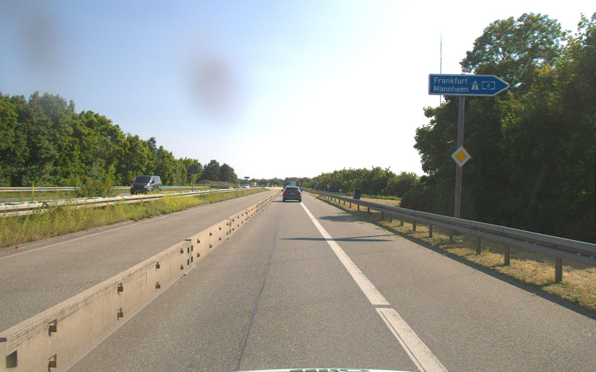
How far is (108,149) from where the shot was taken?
63.4 meters

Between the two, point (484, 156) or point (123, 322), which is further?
point (484, 156)

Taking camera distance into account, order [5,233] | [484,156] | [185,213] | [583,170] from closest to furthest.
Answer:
[5,233], [583,170], [185,213], [484,156]

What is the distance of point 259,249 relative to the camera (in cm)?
1244

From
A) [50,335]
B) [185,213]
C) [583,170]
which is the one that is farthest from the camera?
[185,213]

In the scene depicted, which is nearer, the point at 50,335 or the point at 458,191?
the point at 50,335

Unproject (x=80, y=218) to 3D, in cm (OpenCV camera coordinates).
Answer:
(-702, 107, 1587)

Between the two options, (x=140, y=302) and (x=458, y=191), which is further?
(x=458, y=191)

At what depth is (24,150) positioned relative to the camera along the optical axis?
4558cm

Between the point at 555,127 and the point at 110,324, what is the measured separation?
75.9 feet

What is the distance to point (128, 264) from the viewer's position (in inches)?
392

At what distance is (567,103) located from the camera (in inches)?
823

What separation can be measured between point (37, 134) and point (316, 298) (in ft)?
164

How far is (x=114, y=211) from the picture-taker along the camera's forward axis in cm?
1982

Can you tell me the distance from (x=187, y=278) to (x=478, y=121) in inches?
958

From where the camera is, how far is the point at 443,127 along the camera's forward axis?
3334cm

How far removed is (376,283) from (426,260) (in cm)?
307

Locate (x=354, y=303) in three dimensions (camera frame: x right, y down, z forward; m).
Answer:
(0.69, 1.55, 6.76)

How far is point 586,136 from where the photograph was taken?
21065 mm

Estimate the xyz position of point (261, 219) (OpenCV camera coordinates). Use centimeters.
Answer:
(-189, 162, 2310)

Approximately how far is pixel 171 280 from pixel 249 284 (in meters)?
1.25

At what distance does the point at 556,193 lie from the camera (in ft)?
74.5

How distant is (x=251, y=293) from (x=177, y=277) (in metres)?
1.34
